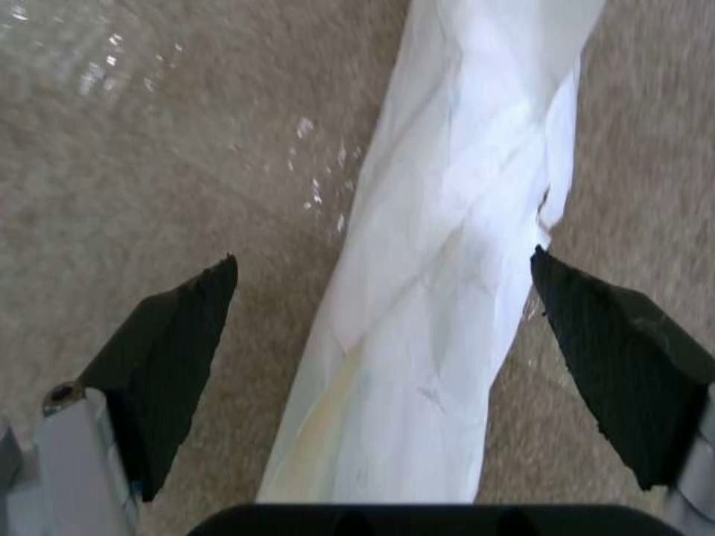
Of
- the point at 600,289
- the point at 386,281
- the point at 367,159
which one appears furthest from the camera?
the point at 367,159

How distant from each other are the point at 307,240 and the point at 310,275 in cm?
1.4

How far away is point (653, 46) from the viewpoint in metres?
0.227

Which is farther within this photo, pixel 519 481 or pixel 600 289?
pixel 519 481

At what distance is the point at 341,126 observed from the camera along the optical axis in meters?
0.198

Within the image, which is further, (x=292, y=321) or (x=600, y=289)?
(x=292, y=321)

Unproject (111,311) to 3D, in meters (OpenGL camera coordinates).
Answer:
(-0.115, -0.015, -0.171)

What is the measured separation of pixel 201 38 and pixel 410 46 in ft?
0.375

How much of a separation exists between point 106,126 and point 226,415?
0.416 feet

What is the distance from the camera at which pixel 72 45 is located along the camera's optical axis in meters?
0.192

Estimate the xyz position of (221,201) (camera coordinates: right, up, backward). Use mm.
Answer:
(-69, 26, -185)

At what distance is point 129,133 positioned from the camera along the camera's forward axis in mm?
186

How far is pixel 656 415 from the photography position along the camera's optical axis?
0.260 ft

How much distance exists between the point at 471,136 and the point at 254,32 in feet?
0.428

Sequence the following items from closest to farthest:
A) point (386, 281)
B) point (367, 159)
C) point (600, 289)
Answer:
1. point (600, 289)
2. point (386, 281)
3. point (367, 159)

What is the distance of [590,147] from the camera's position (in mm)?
210

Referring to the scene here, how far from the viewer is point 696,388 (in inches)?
2.83

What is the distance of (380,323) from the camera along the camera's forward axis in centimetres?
14.8

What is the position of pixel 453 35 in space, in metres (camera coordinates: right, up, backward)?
(0.041, 0.075, -0.155)

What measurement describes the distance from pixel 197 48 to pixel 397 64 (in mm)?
109

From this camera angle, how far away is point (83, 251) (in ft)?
0.571

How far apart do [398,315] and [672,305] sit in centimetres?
16.2
